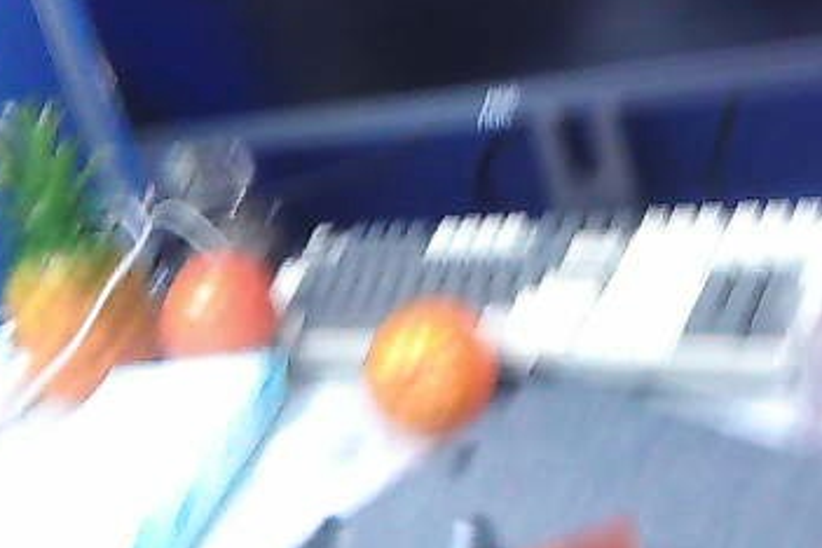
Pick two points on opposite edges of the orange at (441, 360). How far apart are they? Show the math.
Actual span ≈ 6.9 cm
Opposite edges: (372, 395), (483, 340)
Span in the image = √((483 − 372)² + (395 − 340)²) = 124 px
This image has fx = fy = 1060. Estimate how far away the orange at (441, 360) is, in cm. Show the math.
Distance from the camera = focal length × actual span / span in the image = 1060 × 6.9 / 124 = 59.0 cm
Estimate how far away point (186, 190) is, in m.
0.822
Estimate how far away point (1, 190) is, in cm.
77.0
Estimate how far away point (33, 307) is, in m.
0.754
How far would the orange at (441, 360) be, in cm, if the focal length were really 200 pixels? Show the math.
Distance from the camera = focal length × actual span / span in the image = 200 × 6.9 / 124 = 11.1 cm
